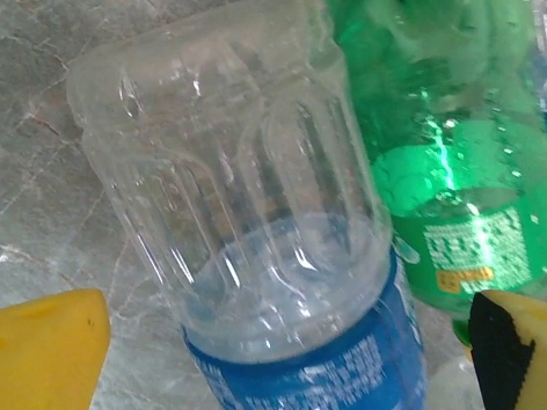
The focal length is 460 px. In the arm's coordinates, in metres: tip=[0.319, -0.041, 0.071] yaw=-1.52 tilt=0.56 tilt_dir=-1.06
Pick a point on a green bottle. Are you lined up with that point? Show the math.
Green bottle: at (435, 35)
Where the gripper would land: (266, 297)
Gap right in the image ≈ 0.049 m
Gap up in the image ≈ 0.057 m
Image right, in the arm's axes = (cos(yaw), sin(yaw)) = (cos(-1.52), sin(-1.52)) = (0.051, -0.999)
Image up, in the arm's axes = (-sin(yaw), cos(yaw)) = (0.999, 0.051)
Move = gap right × image right + gap up × image up = 0.049 × (0.051, -0.999) + 0.057 × (0.999, 0.051) = (0.059, -0.046) m
New position = tip + move = (0.319, -0.041) + (0.059, -0.046) = (0.378, -0.087) m
Length of the move = √(0.059² + (-0.046)²) = 0.075 m
Lined up (within 0.02 m)? 0.075 ≥ 0.02, so no
